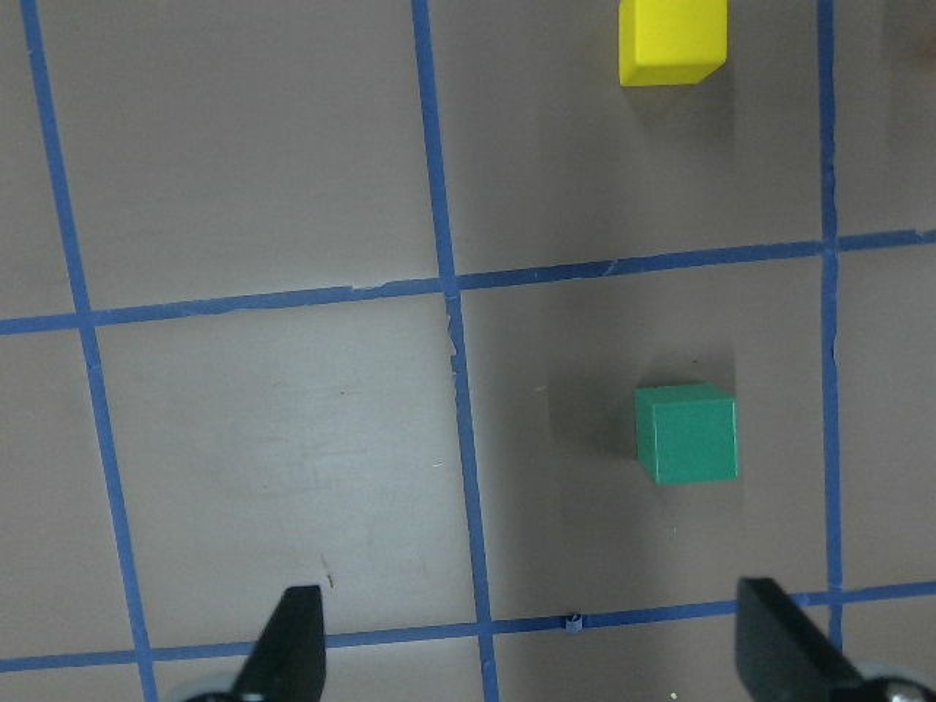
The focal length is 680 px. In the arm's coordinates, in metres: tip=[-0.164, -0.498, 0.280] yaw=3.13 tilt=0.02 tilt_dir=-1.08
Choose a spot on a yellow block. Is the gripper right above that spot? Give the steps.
Yellow block: pixel (674, 40)
Where the gripper would land: (497, 397)
Offset right in the image ≈ 0.099 m
Offset up in the image ≈ 0.203 m
Image right, in the arm's axes = (cos(yaw), sin(yaw)) = (cos(3.13), sin(3.13)) = (-1.000, 0.012)
Image up, in the arm's axes = (-sin(yaw), cos(yaw)) = (-0.012, -1.000)
Move = offset right × image right + offset up × image up = 0.099 × (-1.000, 0.012) + 0.203 × (-0.012, -1.000) = (-0.101, -0.202) m
Target = tip + move = (-0.164, -0.498) + (-0.101, -0.202) = (-0.265, -0.700) m
Length of the move = √((-0.101)² + (-0.202)²) = 0.226 m
Lined up (within 0.02 m)? 0.226 ≥ 0.02, so no
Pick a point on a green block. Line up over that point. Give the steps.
Green block: pixel (688, 427)
Where the gripper would land: (497, 397)
Offset right in the image ≈ 0.110 m
Offset up in the image ≈ -0.012 m
Image right, in the arm's axes = (cos(yaw), sin(yaw)) = (cos(3.13), sin(3.13)) = (-1.000, 0.012)
Image up, in the arm's axes = (-sin(yaw), cos(yaw)) = (-0.012, -1.000)
Move = offset right × image right + offset up × image up = 0.110 × (-1.000, 0.012) + (-0.012) × (-0.012, -1.000) = (-0.110, 0.013) m
Target = tip + move = (-0.164, -0.498) + (-0.110, 0.013) = (-0.274, -0.485) m
Length of the move = √((-0.110)² + 0.013²) = 0.111 m
Already lined up (within 0.02 m)? 0.111 ≥ 0.02, so no
